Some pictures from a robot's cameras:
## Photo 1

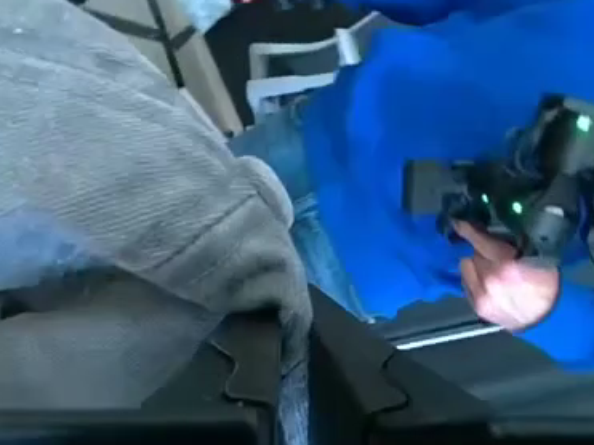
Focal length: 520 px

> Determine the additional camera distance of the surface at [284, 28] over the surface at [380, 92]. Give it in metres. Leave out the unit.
1.502
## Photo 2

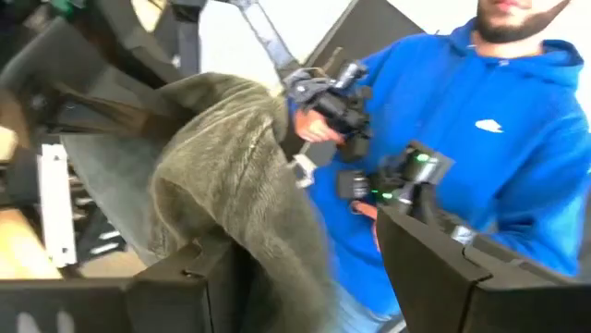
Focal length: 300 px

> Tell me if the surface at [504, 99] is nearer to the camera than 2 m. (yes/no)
yes
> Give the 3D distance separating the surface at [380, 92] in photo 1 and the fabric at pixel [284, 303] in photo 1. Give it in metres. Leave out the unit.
0.622
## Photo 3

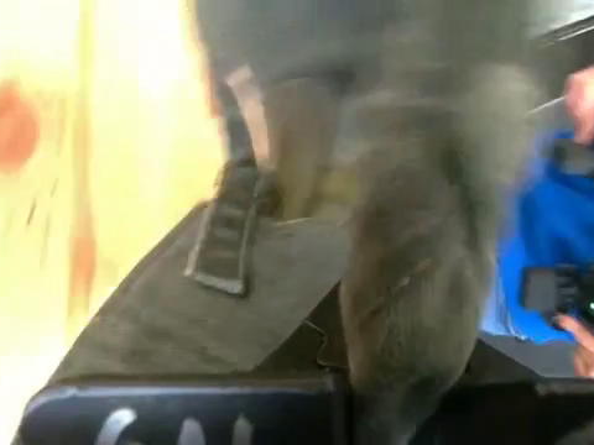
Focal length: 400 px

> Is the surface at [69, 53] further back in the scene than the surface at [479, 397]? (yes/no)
yes
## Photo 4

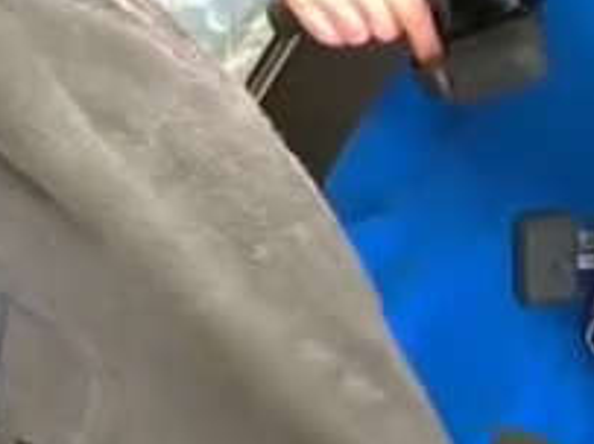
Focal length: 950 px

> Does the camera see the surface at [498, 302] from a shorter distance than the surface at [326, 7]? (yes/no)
no
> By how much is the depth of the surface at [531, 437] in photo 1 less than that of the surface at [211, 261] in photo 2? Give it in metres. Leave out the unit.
0.029
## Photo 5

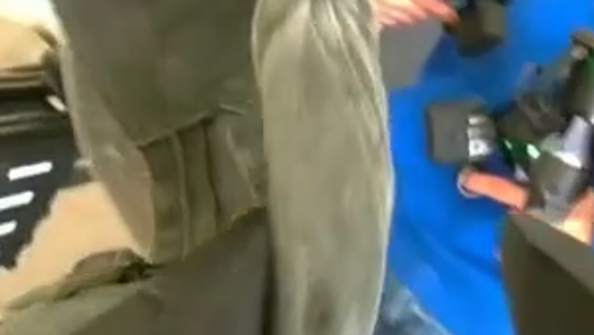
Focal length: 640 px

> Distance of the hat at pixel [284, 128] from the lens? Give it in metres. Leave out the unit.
0.103
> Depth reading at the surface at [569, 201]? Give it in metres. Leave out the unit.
0.568
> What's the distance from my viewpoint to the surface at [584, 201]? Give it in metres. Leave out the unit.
0.569
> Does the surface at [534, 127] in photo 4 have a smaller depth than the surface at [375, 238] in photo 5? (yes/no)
no
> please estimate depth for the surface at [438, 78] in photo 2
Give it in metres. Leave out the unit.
0.753
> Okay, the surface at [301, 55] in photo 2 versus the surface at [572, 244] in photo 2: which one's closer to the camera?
surface at [572, 244] in photo 2
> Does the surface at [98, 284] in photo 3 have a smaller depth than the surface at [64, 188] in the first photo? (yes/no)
no
